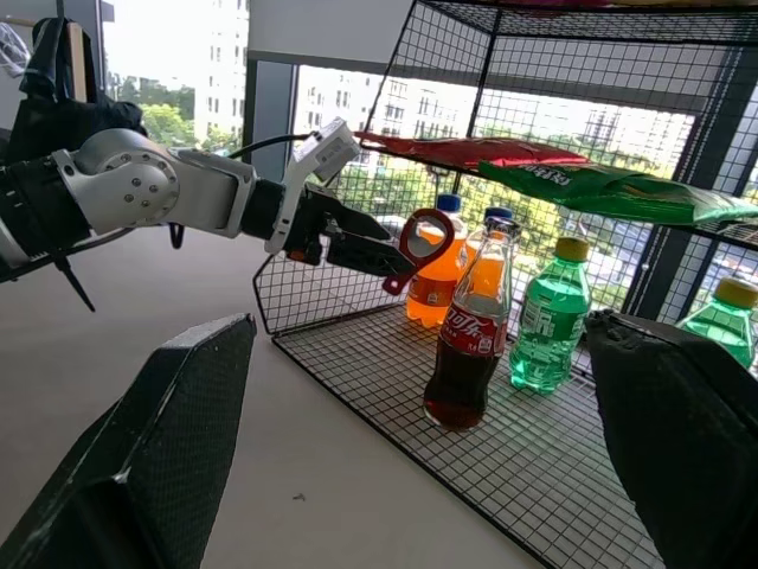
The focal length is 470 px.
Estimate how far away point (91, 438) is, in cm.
6.1
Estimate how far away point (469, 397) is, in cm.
39.5
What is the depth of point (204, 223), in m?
0.353
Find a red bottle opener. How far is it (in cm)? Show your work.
Pixel: (419, 251)
Edge pixels: (389, 293), (442, 212)
Size in pixels = sqrt((442 - 389)^2 + (293 - 212)^2) = 97 px
True size ≈ 9.2 cm
Depth = focal length * true size / size in pixels = 470 * 9.2 / 97 = 44.6 cm
